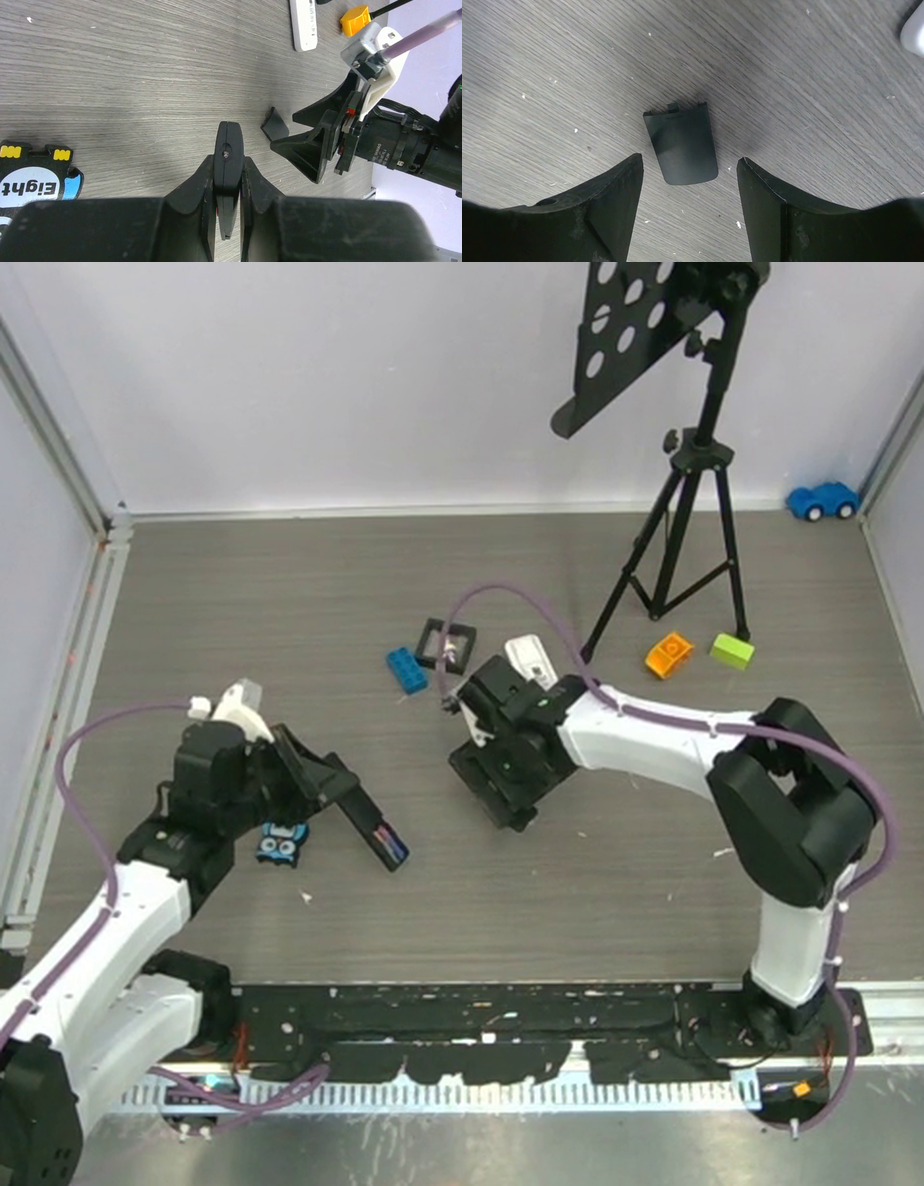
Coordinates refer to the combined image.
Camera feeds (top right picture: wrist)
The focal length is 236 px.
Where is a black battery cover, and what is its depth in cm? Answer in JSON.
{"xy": [682, 144], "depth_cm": 14.8}
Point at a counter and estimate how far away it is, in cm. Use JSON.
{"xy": [789, 81], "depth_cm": 13.1}
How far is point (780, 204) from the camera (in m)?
0.07
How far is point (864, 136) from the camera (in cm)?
14.8
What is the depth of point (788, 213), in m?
0.07
